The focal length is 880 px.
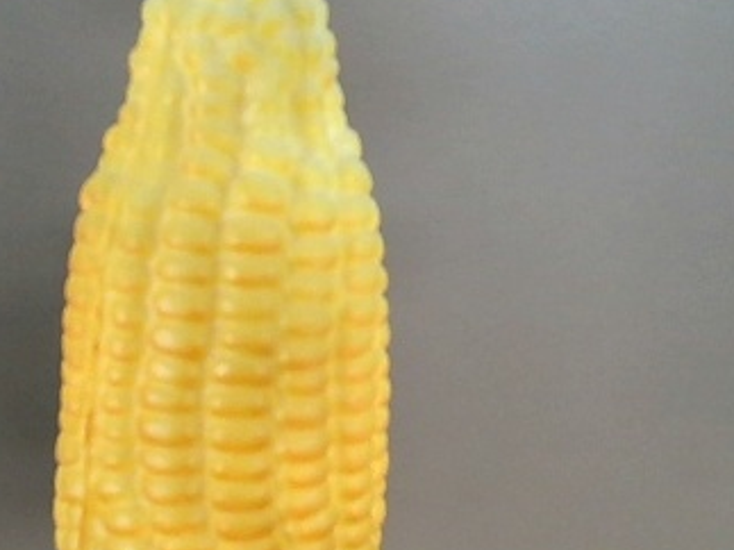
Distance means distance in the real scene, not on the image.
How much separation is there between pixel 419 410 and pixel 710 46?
0.180 metres

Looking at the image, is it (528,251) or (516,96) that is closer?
(516,96)

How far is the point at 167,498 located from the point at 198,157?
0.040m

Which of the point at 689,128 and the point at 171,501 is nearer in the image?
the point at 171,501

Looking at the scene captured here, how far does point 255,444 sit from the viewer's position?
0.339 feet

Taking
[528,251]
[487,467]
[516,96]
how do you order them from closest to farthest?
[516,96]
[528,251]
[487,467]

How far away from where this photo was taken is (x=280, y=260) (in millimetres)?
101

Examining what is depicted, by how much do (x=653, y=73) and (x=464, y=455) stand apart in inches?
6.88

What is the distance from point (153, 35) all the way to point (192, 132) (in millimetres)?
16

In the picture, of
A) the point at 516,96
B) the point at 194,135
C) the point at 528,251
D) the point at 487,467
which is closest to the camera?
the point at 194,135

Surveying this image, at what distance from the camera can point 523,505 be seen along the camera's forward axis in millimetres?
399

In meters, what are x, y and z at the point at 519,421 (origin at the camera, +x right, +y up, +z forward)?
(0.064, -0.062, 0.382)

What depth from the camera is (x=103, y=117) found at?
1.079ft

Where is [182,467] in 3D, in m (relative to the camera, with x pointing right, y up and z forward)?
(-0.022, -0.023, 0.102)

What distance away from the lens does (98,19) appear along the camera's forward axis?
0.314 m

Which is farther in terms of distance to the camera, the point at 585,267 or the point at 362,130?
the point at 585,267

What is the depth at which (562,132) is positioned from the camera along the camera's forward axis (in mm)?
332

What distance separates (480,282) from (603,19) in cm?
10.8

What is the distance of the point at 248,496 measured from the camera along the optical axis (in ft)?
0.341

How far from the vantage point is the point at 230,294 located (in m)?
0.100

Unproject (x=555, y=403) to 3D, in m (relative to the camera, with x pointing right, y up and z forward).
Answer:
(0.078, -0.054, 0.378)

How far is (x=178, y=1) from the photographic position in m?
0.106

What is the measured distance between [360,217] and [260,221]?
0.014m
